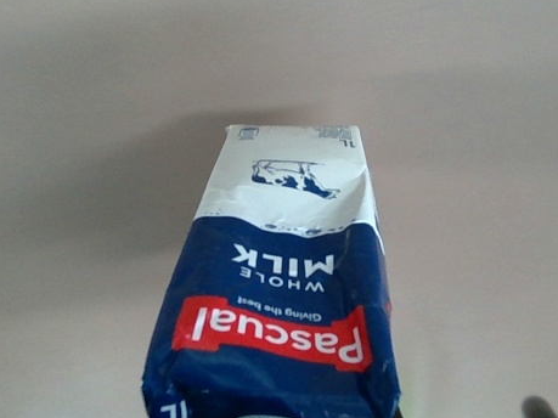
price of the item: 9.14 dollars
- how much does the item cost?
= it costs 9.14 dollars.
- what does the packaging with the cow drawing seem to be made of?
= it looks like coated paperboard.
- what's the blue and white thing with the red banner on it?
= it's a carton of pascual whole milk.
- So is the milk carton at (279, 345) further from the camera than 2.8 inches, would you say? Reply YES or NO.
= YES.
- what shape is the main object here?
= it's a rectangular box shape.
